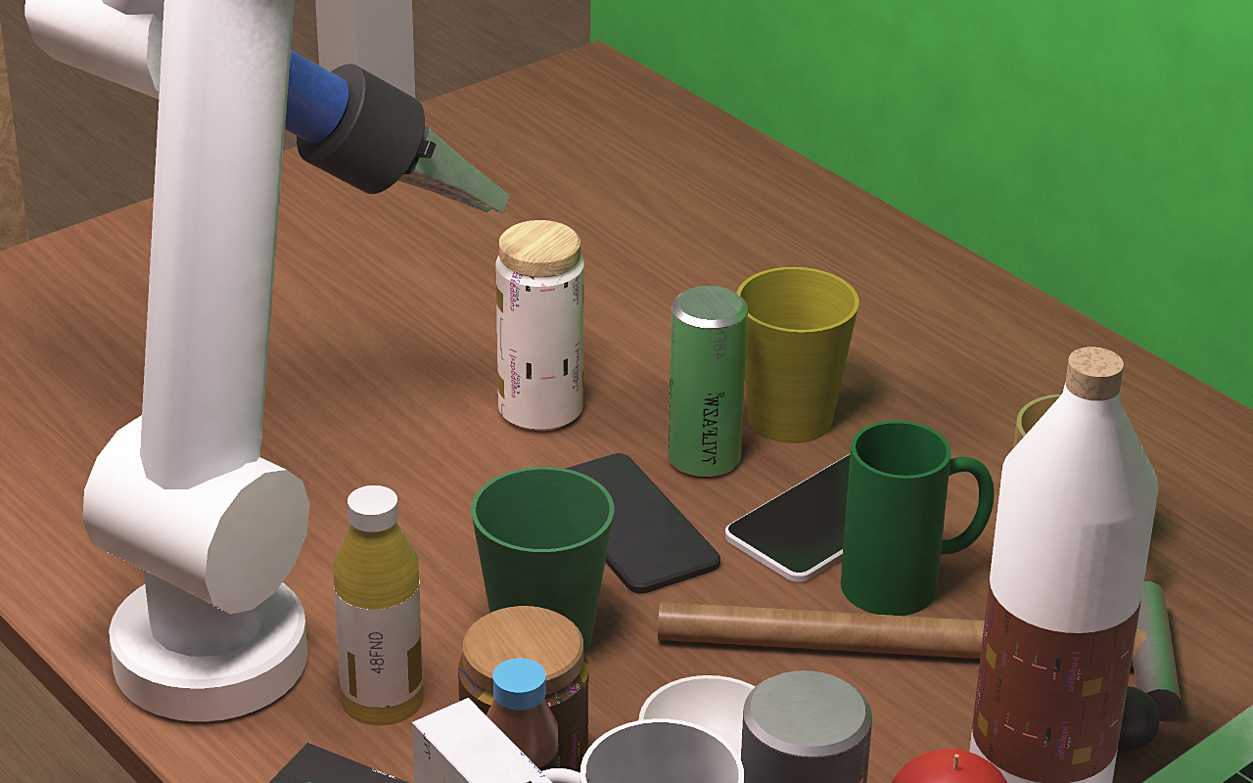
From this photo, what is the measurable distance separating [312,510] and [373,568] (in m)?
0.260

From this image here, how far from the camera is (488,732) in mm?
1394

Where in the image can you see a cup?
(796,350)

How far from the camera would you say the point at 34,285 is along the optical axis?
208.1 centimetres

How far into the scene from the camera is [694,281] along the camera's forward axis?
2.100m

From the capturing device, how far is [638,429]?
1928mm

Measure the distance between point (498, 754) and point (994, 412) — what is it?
688 millimetres

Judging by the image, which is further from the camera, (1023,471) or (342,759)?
(342,759)

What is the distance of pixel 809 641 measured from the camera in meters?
1.707

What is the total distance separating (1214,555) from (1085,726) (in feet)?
1.043

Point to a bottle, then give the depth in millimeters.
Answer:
(1066, 585), 1477 millimeters

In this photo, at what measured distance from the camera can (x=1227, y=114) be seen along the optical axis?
73.91 inches

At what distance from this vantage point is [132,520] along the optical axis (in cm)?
160.0

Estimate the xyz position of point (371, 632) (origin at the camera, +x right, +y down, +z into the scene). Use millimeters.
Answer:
(-156, 148, 1611)

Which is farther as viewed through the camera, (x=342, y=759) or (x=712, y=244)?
(x=712, y=244)

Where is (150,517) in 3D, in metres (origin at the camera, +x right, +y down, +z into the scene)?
(-0.289, 0.076, 1.592)

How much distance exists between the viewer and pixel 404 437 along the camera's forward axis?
6.285 feet

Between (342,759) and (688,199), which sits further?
(688,199)

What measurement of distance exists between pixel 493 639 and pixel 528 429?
376mm
